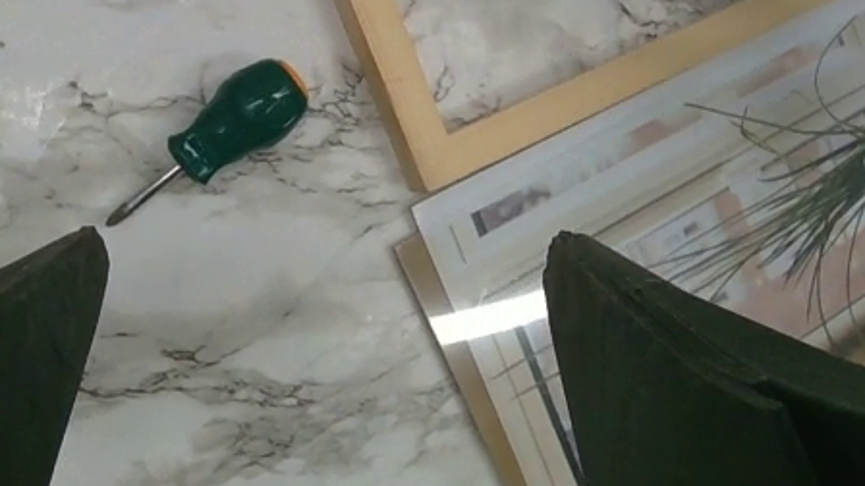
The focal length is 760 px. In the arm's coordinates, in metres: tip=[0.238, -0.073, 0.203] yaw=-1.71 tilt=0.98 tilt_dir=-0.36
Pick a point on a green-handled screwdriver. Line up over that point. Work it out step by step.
Green-handled screwdriver: pixel (259, 105)
Spot straight below the gripper: (207, 230)
Gap right in the image ≈ 0.015 m
Gap up in the image ≈ 0.052 m
Image right, in the arm's axes = (cos(yaw), sin(yaw)) = (cos(-1.71), sin(-1.71)) = (-0.139, -0.990)
Image up, in the arm's axes = (-sin(yaw), cos(yaw)) = (0.990, -0.139)
Move = gap right × image right + gap up × image up = 0.015 × (-0.139, -0.990) + 0.052 × (0.990, -0.139) = (0.049, -0.022) m
Goal = tip + move = (0.238, -0.073) + (0.049, -0.022) = (0.287, -0.095) m
Length of the move = √(0.049² + (-0.022)²) = 0.054 m
Lined up already (within 0.02 m)? 0.054 ≥ 0.02, so no
